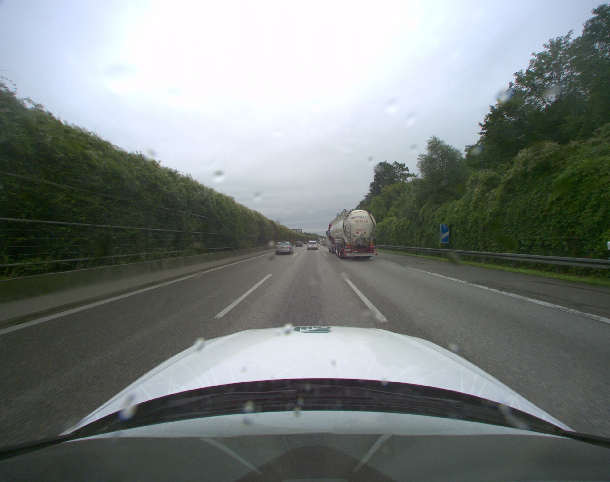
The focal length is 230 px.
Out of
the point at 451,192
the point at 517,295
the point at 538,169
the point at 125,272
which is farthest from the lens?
the point at 451,192

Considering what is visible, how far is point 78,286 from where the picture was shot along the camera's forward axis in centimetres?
585

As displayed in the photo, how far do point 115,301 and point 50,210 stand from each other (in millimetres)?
2888

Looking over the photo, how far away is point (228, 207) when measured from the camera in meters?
17.2

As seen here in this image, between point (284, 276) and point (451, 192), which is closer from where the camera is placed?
point (284, 276)

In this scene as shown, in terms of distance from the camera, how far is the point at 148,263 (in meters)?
8.45

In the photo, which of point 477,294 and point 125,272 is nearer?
point 477,294

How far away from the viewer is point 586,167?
29.9 ft

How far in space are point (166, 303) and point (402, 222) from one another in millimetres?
27461

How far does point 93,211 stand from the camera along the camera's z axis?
6.98 metres

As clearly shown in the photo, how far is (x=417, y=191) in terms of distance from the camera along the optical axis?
22.8 m

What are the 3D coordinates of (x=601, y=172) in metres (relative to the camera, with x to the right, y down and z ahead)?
(11.29, -2.56, 8.82)

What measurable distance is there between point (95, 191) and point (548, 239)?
18.8m

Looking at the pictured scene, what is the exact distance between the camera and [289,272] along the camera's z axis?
432 inches

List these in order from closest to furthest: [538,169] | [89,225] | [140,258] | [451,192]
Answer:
[89,225] → [140,258] → [538,169] → [451,192]

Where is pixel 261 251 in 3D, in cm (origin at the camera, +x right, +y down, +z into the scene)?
(-559, 137, 2670)

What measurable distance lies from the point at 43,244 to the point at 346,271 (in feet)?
33.3

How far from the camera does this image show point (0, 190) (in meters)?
4.90

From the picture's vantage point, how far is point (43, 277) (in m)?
5.16

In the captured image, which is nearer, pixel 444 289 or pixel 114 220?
pixel 444 289

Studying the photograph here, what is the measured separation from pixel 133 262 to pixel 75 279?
7.84ft

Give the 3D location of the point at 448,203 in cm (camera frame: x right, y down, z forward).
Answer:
(1196, -302, 1961)

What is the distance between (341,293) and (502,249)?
12988mm
